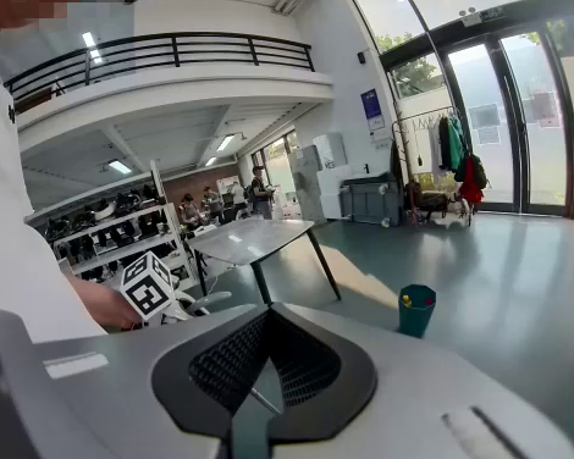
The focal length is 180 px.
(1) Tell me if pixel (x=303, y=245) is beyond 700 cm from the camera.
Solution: no
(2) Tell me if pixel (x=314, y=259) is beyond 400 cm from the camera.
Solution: no
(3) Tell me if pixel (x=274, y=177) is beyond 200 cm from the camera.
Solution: yes
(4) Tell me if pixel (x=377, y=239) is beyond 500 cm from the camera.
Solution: no
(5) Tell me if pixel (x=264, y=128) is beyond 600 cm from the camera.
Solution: no
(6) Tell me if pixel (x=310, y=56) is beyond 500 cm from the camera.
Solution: no
